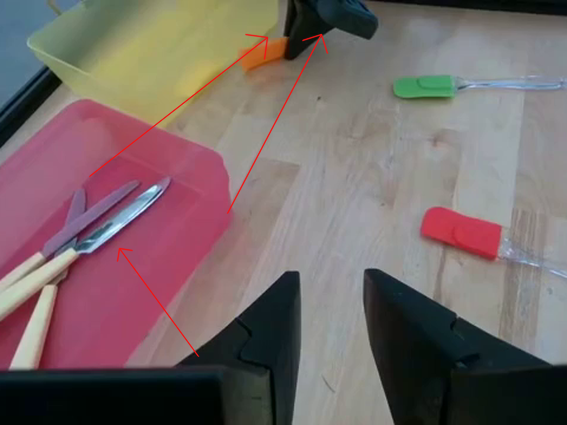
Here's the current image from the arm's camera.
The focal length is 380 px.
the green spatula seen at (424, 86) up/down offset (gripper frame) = Up: 4.7cm.
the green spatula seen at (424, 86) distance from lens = 39.4cm.
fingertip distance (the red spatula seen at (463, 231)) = 23.4cm.
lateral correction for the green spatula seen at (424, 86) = Right: 12.5cm.
